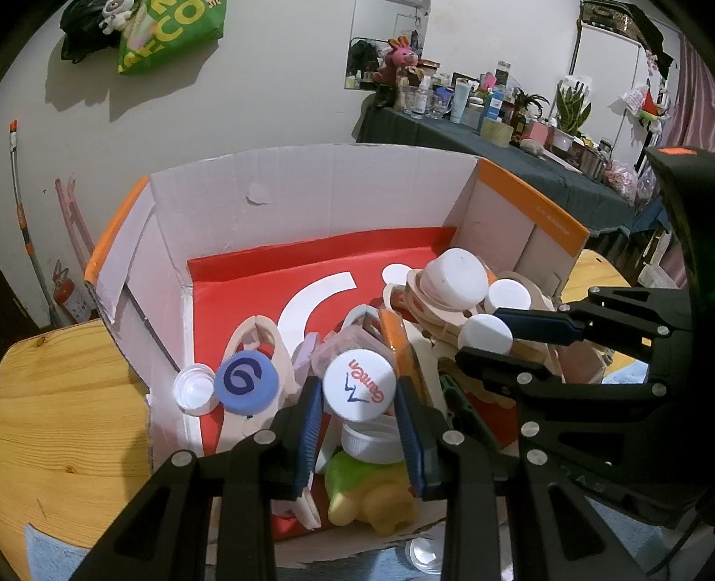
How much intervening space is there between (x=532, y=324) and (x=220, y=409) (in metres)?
0.19

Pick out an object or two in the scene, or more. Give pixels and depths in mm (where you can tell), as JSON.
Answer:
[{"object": "wooden desk", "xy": [56, 408]}, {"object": "white Ganten cap", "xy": [360, 384], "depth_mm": 112}, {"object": "small clear cap", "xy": [195, 389]}, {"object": "cardboard box", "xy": [312, 194], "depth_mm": 206}, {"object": "blue swirl cap", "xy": [246, 382], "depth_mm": 113}]

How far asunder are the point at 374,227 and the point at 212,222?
0.14 meters

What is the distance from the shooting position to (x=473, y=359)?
0.436 feet

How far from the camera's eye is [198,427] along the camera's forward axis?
0.14 meters

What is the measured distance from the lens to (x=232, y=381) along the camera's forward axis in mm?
113

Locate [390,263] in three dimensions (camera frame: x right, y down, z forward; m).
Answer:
(0.030, -0.025, 0.261)

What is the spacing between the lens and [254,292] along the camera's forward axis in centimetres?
21.7

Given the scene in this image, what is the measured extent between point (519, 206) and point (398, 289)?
0.12 metres

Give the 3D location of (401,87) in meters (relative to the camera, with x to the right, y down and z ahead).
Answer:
(0.144, -0.681, 0.764)

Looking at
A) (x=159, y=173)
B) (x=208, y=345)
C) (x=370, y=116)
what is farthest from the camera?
(x=370, y=116)

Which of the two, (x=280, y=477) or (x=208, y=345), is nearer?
(x=280, y=477)

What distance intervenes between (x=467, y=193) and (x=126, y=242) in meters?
0.27

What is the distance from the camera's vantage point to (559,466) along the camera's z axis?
58 millimetres

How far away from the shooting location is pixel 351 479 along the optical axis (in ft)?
0.32

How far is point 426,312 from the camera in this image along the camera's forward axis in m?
0.18

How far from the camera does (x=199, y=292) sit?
20.8 centimetres
